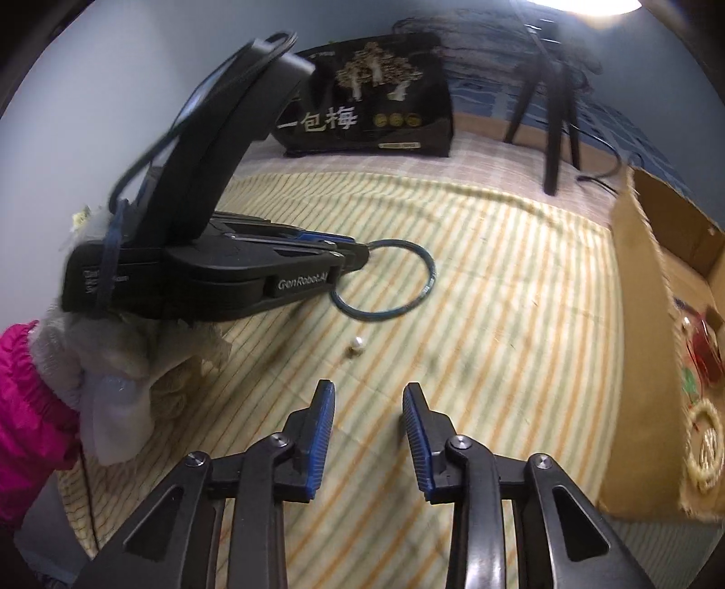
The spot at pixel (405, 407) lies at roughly 11.8 centimeters from the camera.
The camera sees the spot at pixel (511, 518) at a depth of 9.0 centimeters.
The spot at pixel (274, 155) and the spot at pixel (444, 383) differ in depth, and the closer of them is the spot at pixel (444, 383).
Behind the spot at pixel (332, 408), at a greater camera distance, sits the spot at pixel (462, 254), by 6.3 centimeters.
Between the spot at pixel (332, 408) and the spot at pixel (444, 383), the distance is 5.8 centimeters.
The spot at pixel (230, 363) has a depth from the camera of 16.4 centimeters.
